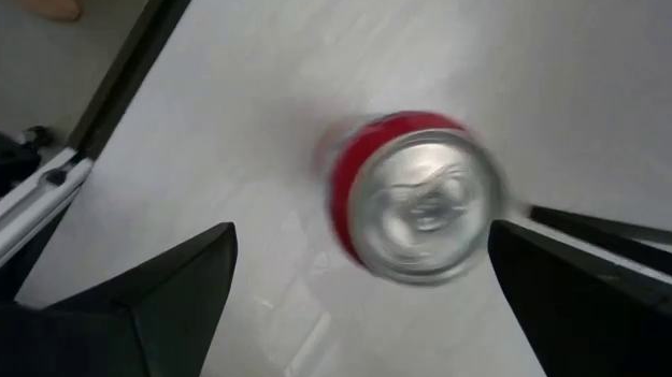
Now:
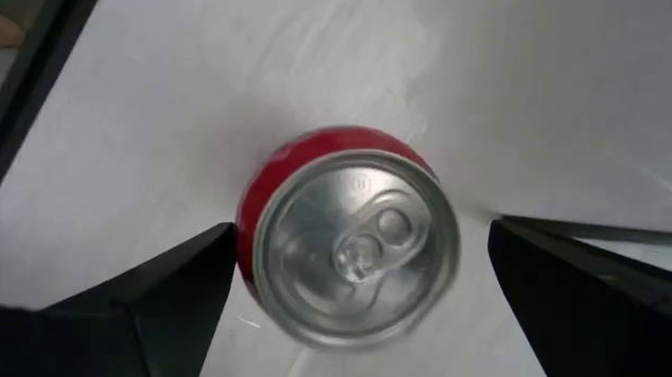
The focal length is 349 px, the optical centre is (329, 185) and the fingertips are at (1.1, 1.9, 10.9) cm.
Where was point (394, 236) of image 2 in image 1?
[455, 199]
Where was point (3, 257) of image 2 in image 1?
[105, 209]
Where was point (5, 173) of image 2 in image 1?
[110, 136]
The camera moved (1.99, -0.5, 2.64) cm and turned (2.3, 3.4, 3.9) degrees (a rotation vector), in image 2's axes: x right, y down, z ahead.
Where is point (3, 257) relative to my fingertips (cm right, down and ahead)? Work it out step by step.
In image 1: (105, 209)
Lens distortion: small
Without the rotation = (105, 209) rotated by (-2.3, -3.4, -3.9) degrees = (76, 241)
Parallax in x = 76 - 3 = 73 px
Pixels from centre = 76 - 329 = -253 px
Depth = (focal length * move right - pixels from centre * move ahead) / parallax = (349 * 1.99 - (-253) * 2.64) / 73 = (694.51 - (-667.92)) / 73 = 1362.43 / 73 = 18.7 cm
Right of the camera ~ -17.7 cm
Down from the camera ~ 3.9 cm
From the fingertips = (right, down, depth) - fingertips = (-17.7, 3.9, 18.7) - (1.1, 1.9, 10.9) = (-18.8, 2.0, 7.8) cm
Between the fingers? no
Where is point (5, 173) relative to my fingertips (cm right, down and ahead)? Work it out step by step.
In image 1: (110, 136)
Lens distortion: small
Without the rotation = (110, 136) rotated by (-2.3, -3.4, -3.9) degrees = (78, 165)
Parallax in x = 78 - 5 = 73 px
Pixels from centre = 78 - 329 = -251 px
Depth = (focal length * move right - pixels from centre * move ahead) / parallax = (349 * 1.99 - (-251) * 2.64) / 73 = (694.51 - (-662.64)) / 73 = 1357.15 / 73 = 18.6 cm
Right of the camera ~ -17.5 cm
Down from the camera ~ -0.6 cm
From the fingertips = (right, down, depth) - fingertips = (-17.5, -0.6, 18.6) - (1.1, 1.9, 10.9) = (-18.6, -2.5, 7.7) cm
Between the fingers? no
